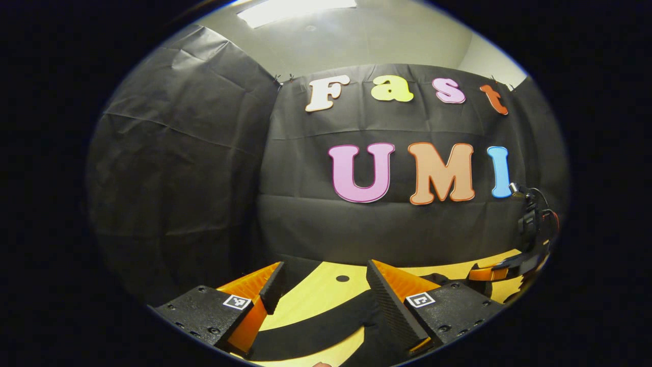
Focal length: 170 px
<question>Measured from the camera, is pixel (389, 187) farther than pixel (269, 229)?</question>
<answer>No.</answer>
<question>The bench at (310, 300) is how far from the camera? A rough figure will do.</question>
<answer>In this image, the depth of the bench at (310, 300) is roughly 367 millimeters.</answer>
<question>Pick the nearer of pixel (377, 205) and pixel (195, 198).</question>
<answer>Comparing pixel (377, 205) and pixel (195, 198), the smaller distance from the camera belongs to pixel (195, 198).</answer>
<question>Estimate how far from the lens pixel (328, 185) is. A rough figure will do.</question>
<answer>The camera depth at pixel (328, 185) is 750 millimeters.</answer>
<question>I need the actual distance from the bench at (310, 300) to pixel (377, 205), not the on-screen one. A rough figure will do.</question>
<answer>A straight line from the bench at (310, 300) to pixel (377, 205) would be 493 millimeters long.</answer>
<question>Distance of pixel (288, 104) from the lens? A rough figure will do.</question>
<answer>The camera is separated from pixel (288, 104) by 930 millimeters.</answer>
